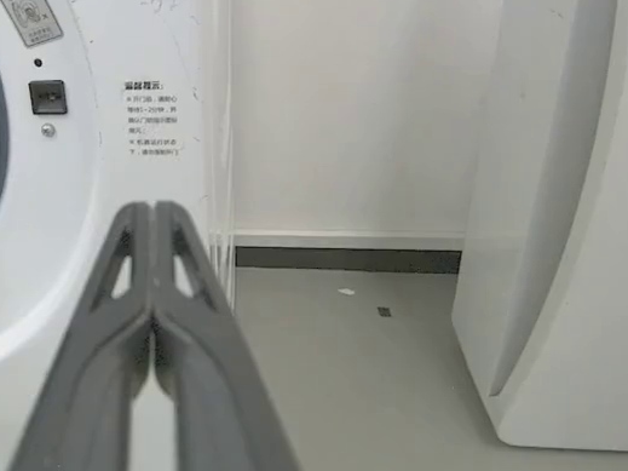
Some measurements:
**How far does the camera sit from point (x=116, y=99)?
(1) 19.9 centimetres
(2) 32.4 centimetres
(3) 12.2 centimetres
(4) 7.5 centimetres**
2

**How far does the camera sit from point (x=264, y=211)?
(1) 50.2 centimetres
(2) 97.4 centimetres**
2

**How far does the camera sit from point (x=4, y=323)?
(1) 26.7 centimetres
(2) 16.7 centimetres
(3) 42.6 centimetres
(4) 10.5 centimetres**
3

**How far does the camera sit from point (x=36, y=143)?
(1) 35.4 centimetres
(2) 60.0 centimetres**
1

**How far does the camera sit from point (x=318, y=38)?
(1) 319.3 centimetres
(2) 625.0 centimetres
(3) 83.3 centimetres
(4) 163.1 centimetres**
3

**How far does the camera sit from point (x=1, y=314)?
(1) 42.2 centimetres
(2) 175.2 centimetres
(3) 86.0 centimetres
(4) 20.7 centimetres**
1

